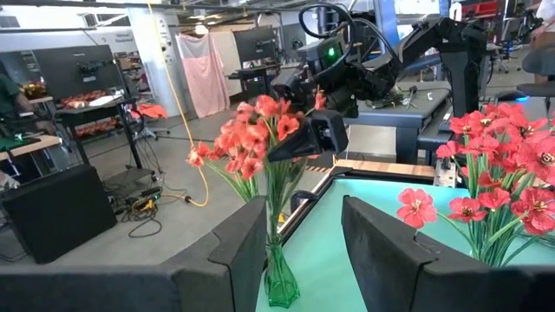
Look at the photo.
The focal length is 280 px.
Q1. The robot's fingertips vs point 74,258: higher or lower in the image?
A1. higher

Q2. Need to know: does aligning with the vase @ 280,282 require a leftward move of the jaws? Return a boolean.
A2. true

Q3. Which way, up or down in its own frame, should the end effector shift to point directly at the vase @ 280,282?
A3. down

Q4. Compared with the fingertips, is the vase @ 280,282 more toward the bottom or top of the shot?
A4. bottom

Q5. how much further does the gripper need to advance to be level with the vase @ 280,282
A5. 28.8 cm

